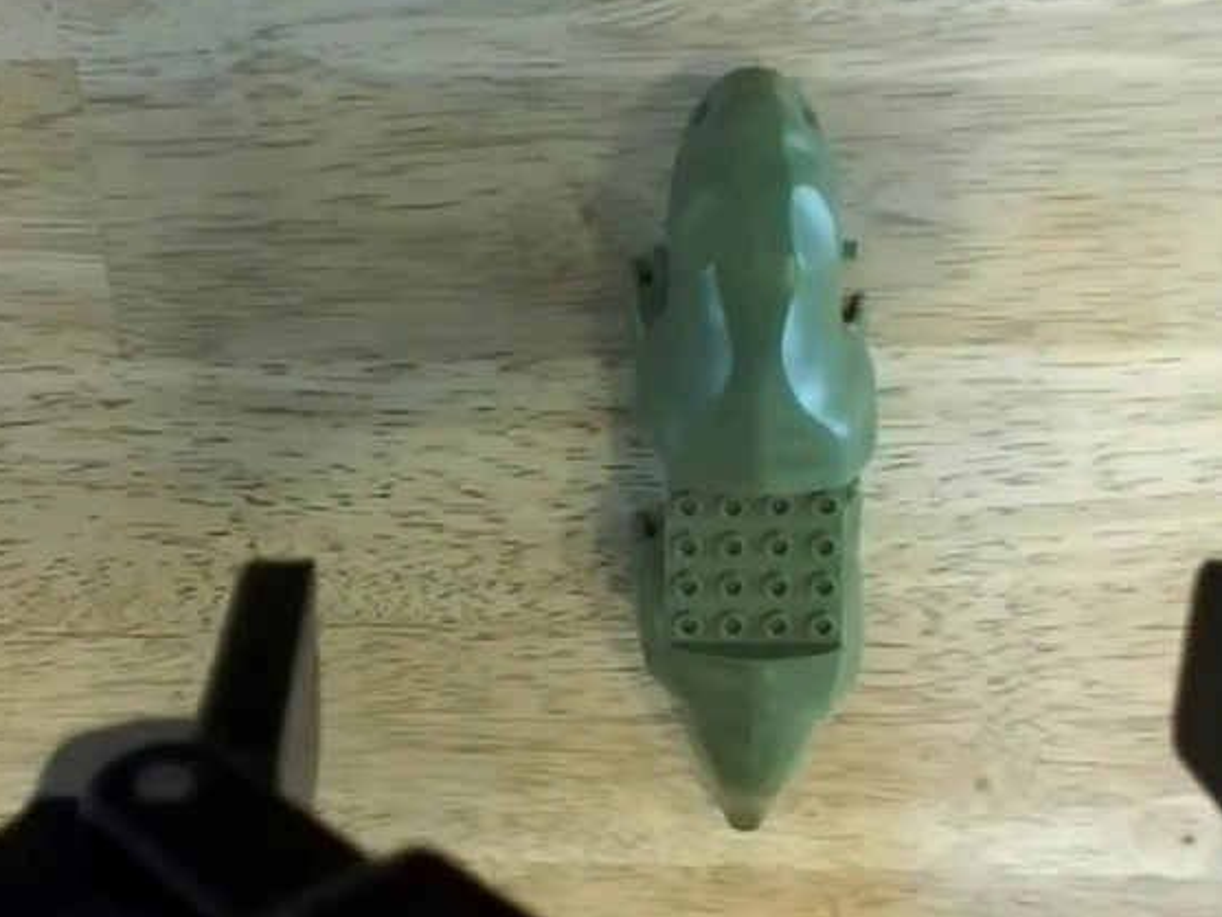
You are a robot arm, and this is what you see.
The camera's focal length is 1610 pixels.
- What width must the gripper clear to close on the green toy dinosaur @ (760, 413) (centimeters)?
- 4cm
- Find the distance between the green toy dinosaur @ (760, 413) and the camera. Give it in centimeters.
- 27cm
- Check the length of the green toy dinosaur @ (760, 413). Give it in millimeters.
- 145mm
